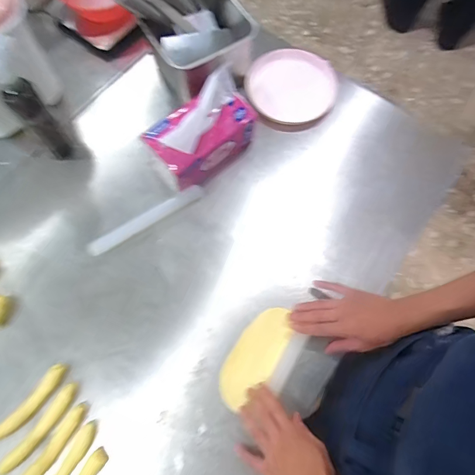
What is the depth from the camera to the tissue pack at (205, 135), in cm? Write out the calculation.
Opposite edges: (159, 172), (245, 98)
Physical size parallel to the image plane ~ 20.1 cm
Size in pixels = sqrt((245 - 159)**2 + (172 - 98)**2) = 113 px
Focal length ~ 360 px
Depth = focal length * physical size / size in pixels = 360 * 20.1 / 113 = 64.0 cm
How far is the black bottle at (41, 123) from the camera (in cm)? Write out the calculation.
Opposite edges: (10, 83), (63, 159)
Physical size parallel to the image plane ~ 15.9 cm
Size in pixels = sqrt((63 - 10)**2 + (159 - 83)**2) = 93 px
Depth = focal length * physical size / size in pixels = 360 * 15.9 / 93 = 61.5 cm
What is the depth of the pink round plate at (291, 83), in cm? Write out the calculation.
Opposite edges: (244, 88), (338, 88)
Physical size parallel to the image plane ~ 19.4 cm
Size in pixels = 338 - 244 = 94 px
Depth = focal length * physical size / size in pixels = 360 * 19.4 / 94 = 74.3 cm
